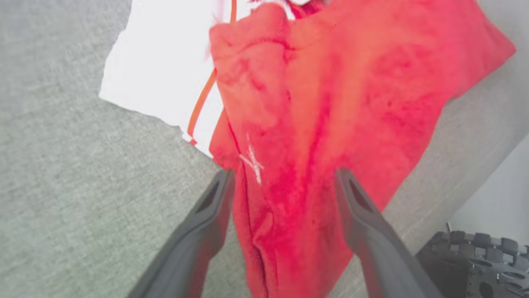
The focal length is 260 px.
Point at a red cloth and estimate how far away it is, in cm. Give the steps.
Position in the image: (341, 78)
Edges: (211, 52), (398, 186)
Apparent size = √((398 - 211)² + (186 - 52)²) = 230 px
Real size ≈ 12.9 cm
Depth = focal length · real size / apparent size = 260 · 12.9 / 230 = 14.6 cm
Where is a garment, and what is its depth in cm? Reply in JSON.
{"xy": [159, 82], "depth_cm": 14.7}
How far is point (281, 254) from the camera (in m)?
0.12
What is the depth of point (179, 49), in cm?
15.1
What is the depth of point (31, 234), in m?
0.11
